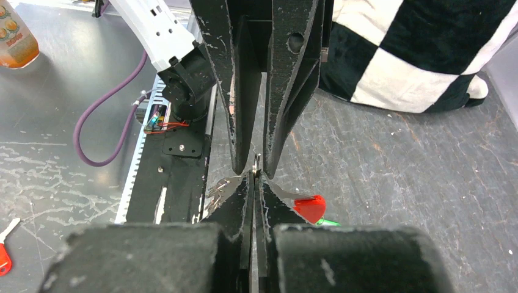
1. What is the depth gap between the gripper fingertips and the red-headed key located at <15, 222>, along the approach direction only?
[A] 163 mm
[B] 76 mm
[B] 76 mm
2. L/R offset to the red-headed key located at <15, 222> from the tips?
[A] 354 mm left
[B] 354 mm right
[A] 354 mm left
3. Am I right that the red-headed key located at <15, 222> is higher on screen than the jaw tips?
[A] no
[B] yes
[A] no
